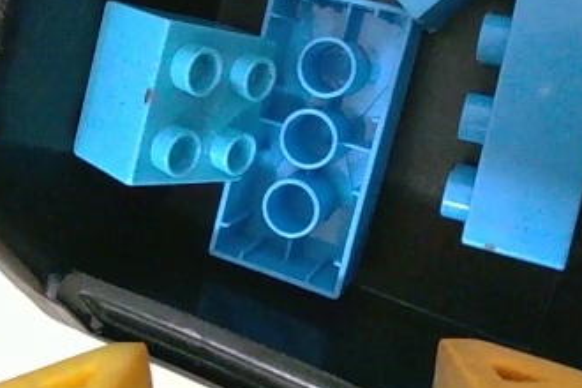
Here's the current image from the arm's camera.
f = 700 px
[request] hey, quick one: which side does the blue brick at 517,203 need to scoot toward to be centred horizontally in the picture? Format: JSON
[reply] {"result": "left"}
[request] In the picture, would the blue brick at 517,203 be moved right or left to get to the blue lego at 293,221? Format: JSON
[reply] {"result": "left"}
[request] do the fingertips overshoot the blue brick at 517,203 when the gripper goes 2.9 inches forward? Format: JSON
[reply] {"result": true}
